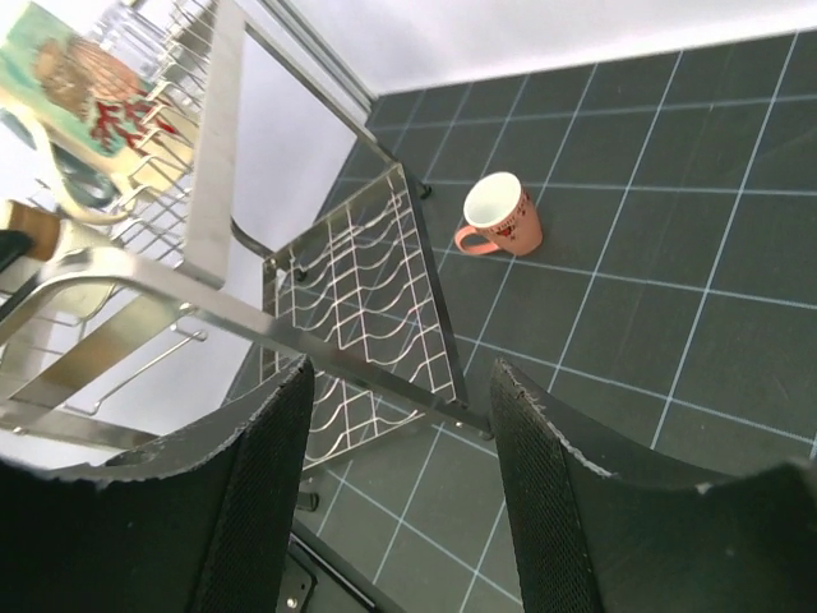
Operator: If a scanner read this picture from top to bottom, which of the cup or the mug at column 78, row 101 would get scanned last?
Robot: the cup
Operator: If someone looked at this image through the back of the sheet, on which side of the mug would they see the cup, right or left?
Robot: left
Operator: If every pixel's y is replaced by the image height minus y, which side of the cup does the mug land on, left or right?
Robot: left
